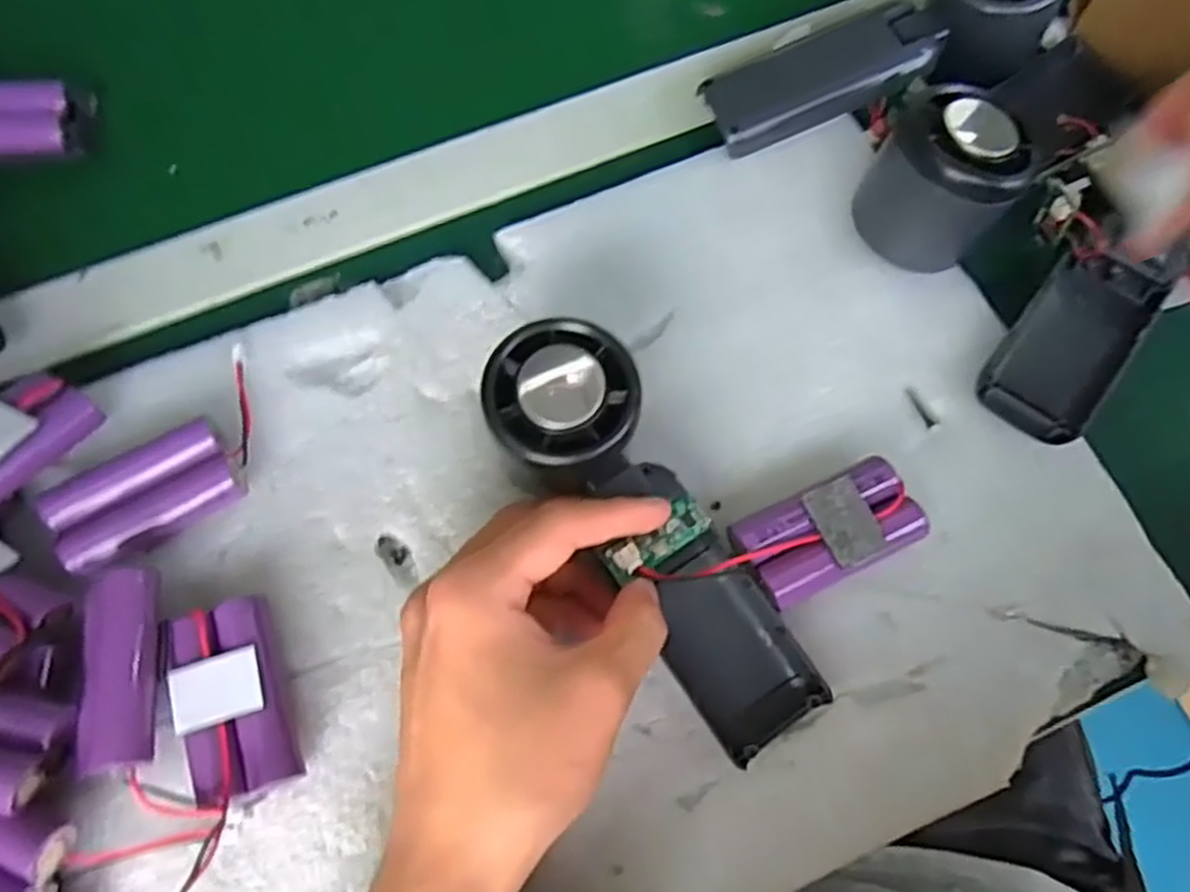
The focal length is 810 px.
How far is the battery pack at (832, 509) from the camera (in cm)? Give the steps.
Edges: (753, 570), (904, 491)
Actual span ≈ 6.3 cm
Apparent span = √((904 − 753)² + (570 − 491)²) = 170 px
Depth = focal length × actual span / apparent span = 810 × 6.3 / 170 = 30.0 cm
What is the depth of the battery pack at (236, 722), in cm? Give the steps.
Edges: (203, 610), (248, 794)
Actual span ≈ 6.6 cm
Apparent span = √((248 − 203)² + (794 − 610)²) = 189 px
Depth = focal length × actual span / apparent span = 810 × 6.6 / 189 = 28.3 cm
